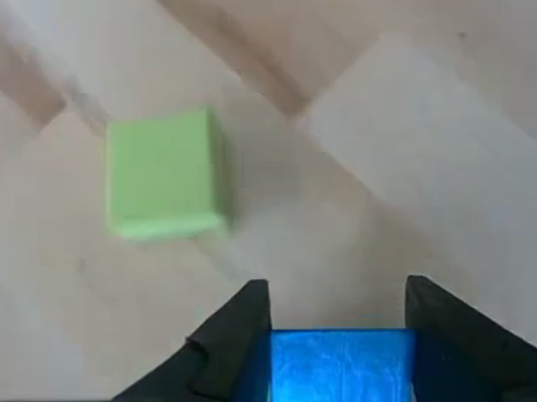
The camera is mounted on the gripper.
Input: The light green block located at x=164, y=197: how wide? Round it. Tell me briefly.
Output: 3 cm or so.
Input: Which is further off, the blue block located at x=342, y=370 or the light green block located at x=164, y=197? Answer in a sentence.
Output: The light green block is further.
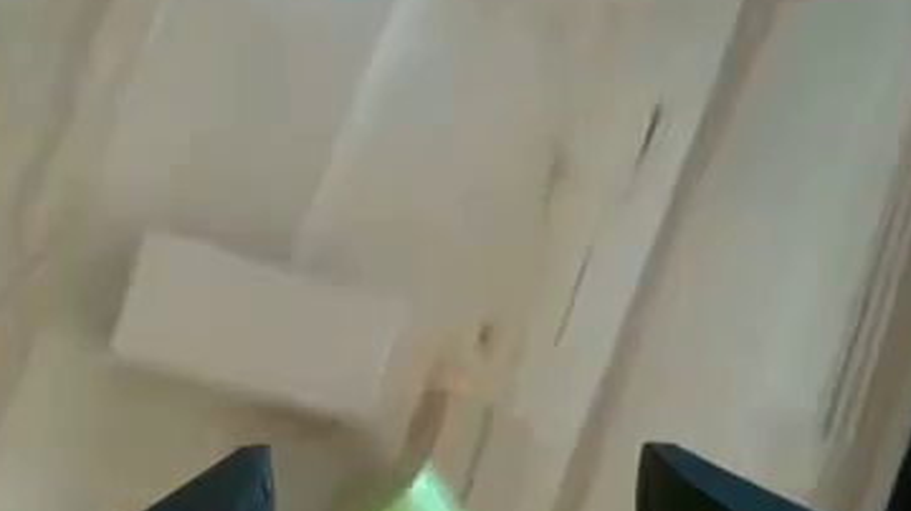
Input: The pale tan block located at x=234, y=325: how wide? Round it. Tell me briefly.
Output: 3 cm or so.
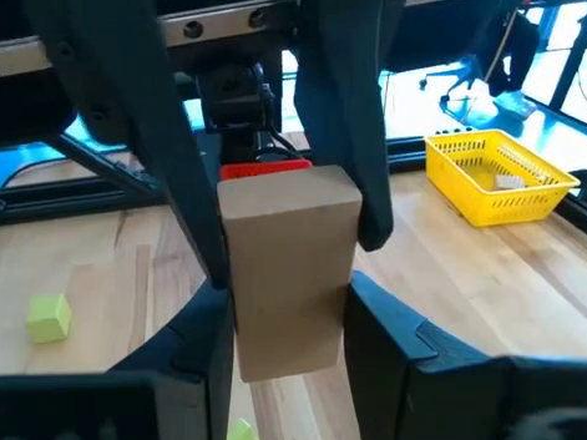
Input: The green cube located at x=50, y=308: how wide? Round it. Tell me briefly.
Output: 4 cm or so.
